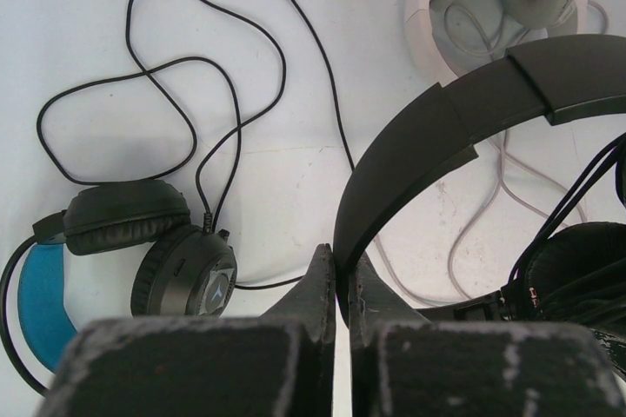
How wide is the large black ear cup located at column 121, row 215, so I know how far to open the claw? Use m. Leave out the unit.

0.054

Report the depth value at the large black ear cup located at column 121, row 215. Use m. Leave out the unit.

0.299

